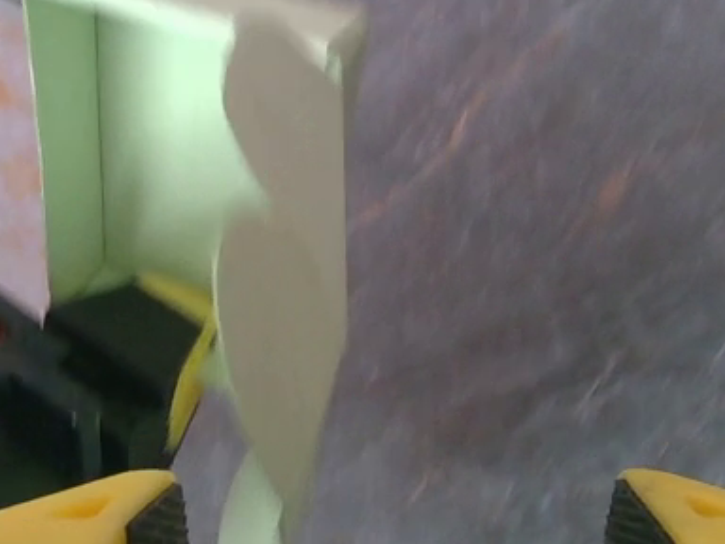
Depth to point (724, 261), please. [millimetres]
Approx. 261 mm.

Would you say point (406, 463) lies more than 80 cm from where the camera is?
No.

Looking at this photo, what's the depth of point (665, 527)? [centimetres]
Approx. 7.6 cm.

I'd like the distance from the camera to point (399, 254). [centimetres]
Approx. 40.6 cm.

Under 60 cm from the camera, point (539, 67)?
Yes.

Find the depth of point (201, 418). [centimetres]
Approx. 51.9 cm.

